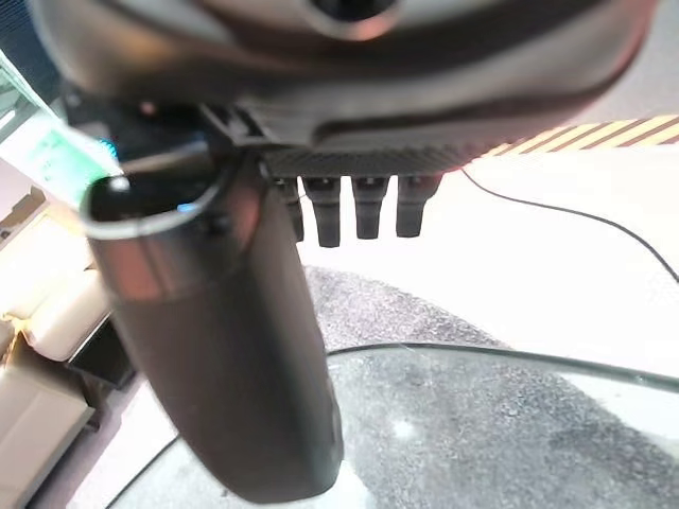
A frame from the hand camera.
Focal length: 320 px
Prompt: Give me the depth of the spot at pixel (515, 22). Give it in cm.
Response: about 4.3 centimeters

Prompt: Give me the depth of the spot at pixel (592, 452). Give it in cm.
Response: about 27.8 centimeters

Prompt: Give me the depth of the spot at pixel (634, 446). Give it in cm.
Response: about 27.3 centimeters

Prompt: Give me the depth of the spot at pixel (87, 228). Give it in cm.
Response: about 4.2 centimeters

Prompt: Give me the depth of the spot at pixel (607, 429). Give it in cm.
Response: about 28.7 centimeters

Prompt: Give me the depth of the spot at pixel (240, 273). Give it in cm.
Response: about 4.8 centimeters

